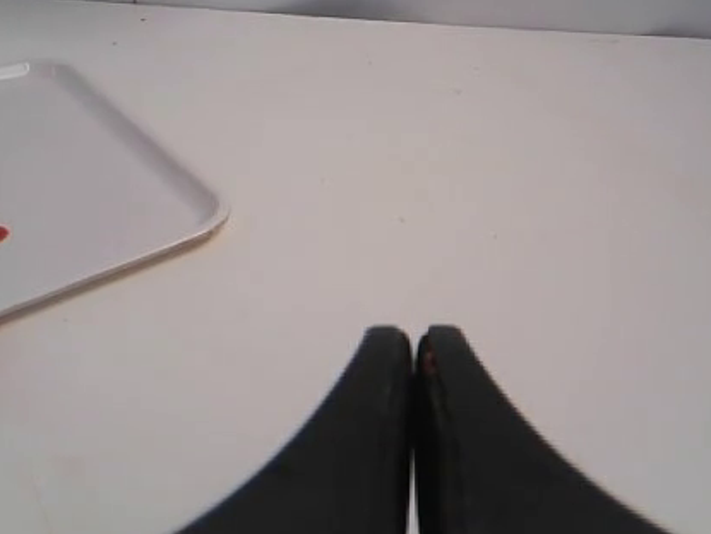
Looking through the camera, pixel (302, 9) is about 72.1 centimeters away.
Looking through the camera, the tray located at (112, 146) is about 52.4 centimeters away.
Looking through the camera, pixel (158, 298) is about 41.5 centimeters away.
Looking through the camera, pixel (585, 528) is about 6.8 centimeters away.
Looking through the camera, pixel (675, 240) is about 46.2 centimeters away.
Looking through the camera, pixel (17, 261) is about 43.4 centimeters away.
